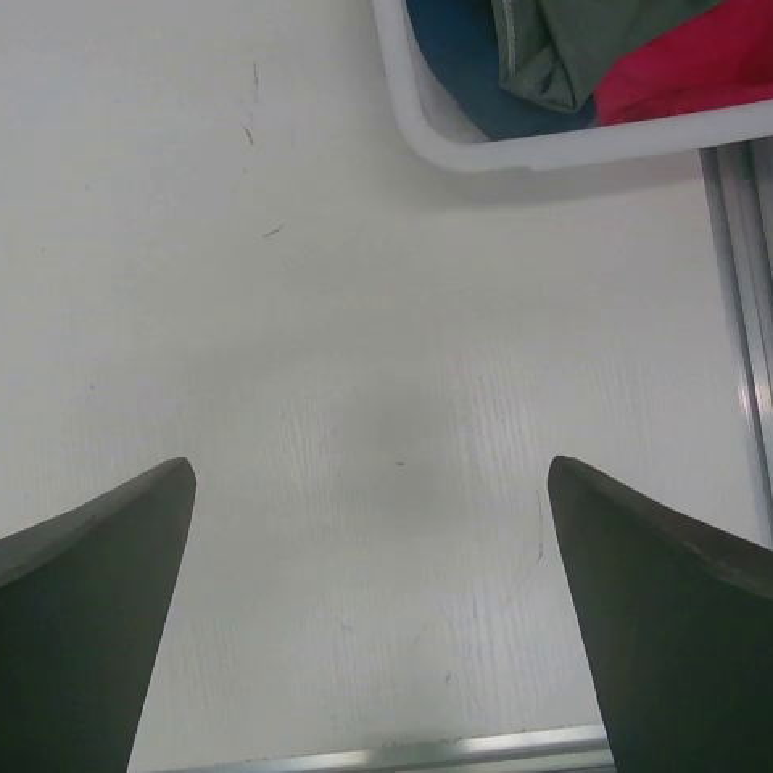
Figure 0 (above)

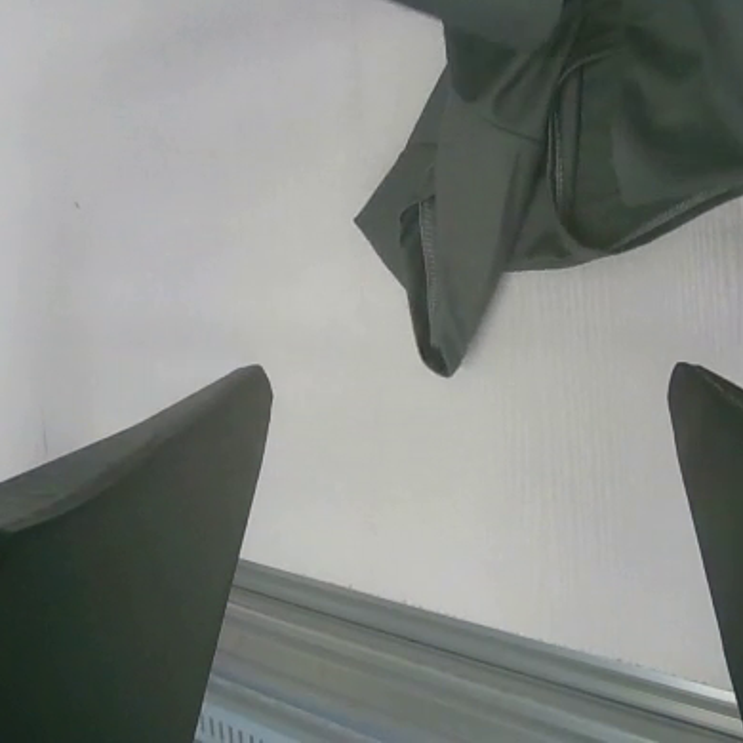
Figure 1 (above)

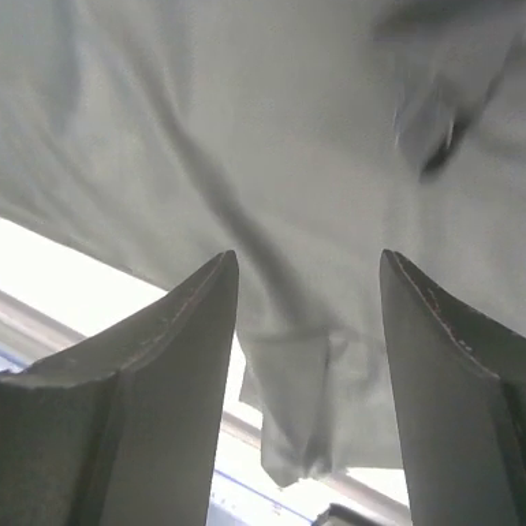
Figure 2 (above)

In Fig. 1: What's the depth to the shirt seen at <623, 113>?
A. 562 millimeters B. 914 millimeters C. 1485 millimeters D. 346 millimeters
D
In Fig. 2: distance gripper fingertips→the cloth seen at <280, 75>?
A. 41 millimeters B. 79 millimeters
B
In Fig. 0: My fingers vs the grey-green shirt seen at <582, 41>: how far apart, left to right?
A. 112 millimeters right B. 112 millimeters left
A
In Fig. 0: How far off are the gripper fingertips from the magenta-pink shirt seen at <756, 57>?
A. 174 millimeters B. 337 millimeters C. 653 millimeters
B
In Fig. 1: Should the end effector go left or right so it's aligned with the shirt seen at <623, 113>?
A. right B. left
A
